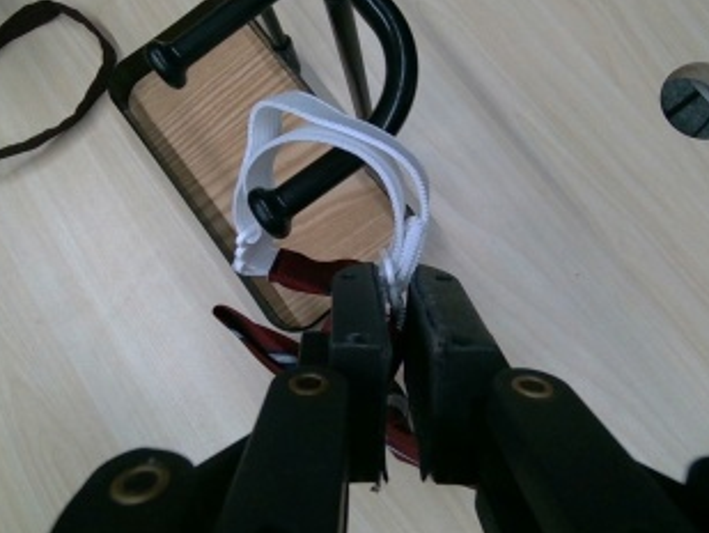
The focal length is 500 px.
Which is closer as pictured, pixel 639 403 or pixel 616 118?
pixel 639 403

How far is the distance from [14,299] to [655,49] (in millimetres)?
436

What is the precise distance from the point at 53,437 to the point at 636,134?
40.3 cm

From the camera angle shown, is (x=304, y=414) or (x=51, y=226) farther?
(x=51, y=226)

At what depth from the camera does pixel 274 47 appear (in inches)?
11.59

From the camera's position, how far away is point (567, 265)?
30.0cm

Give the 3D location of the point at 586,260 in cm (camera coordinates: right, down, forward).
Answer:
(13.8, -0.3, 30.0)

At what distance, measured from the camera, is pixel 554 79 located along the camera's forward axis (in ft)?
1.037

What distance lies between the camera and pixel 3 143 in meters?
0.327

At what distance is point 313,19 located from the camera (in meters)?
0.330

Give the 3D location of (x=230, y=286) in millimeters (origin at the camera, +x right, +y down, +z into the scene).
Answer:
(-77, 12, 307)

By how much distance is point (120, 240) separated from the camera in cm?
31.4

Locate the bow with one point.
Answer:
(299, 267)

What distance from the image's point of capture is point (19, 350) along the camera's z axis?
1.008 ft

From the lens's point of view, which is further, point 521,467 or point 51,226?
point 51,226

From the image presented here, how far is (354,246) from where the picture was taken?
0.971 feet

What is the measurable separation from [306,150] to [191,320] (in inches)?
4.97

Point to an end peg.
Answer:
(262, 210)

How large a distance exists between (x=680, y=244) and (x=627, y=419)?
107 millimetres
